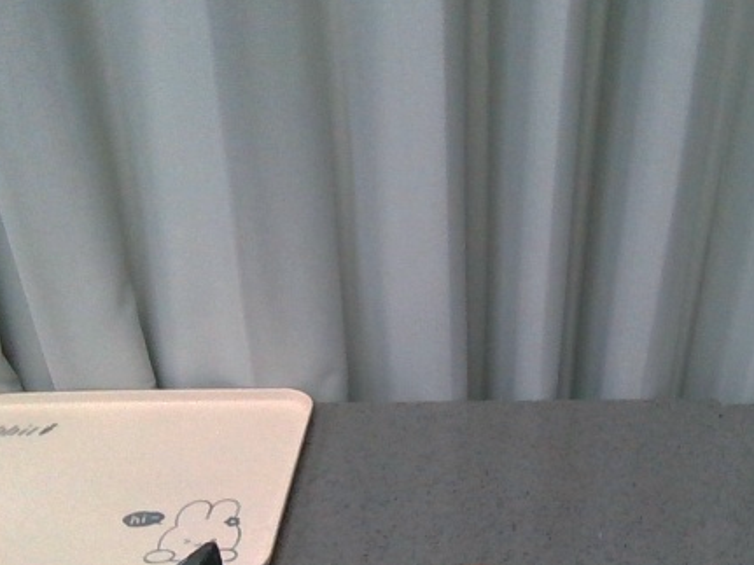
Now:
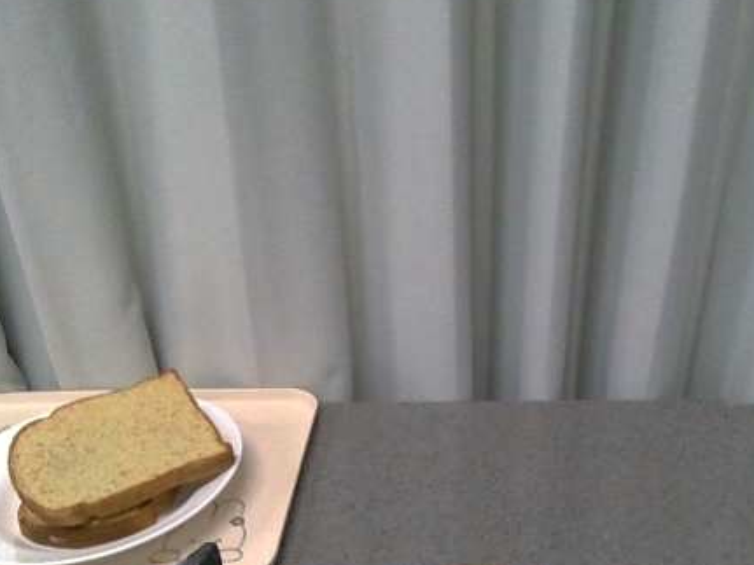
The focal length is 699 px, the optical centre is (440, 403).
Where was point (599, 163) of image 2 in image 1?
[592, 163]
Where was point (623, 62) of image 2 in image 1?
[616, 62]
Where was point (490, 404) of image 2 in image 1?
[485, 404]
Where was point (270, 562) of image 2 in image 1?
[265, 562]
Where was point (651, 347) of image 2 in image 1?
[646, 346]
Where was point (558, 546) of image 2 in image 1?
[553, 545]
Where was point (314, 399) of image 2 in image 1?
[308, 399]
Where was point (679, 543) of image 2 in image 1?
[673, 541]
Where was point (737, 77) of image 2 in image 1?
[729, 77]
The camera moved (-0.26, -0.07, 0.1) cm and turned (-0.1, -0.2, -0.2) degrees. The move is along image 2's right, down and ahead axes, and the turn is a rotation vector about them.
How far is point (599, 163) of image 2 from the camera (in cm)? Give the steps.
In image 1: (592, 163)
Lens distortion: small
Without the rotation = (592, 163) rotated by (0.1, 0.2, 0.2) degrees = (595, 162)
Shift in x = 595 - 599 = -4 px, too small to triangulate
Depth ≈ 62.7 cm
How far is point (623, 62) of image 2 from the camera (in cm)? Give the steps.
In image 1: (616, 62)
Lens distortion: small
Without the rotation = (616, 62) rotated by (0.1, 0.2, 0.2) degrees = (620, 61)
Shift in x = 620 - 623 = -3 px, too small to triangulate
Depth ≈ 58.5 cm
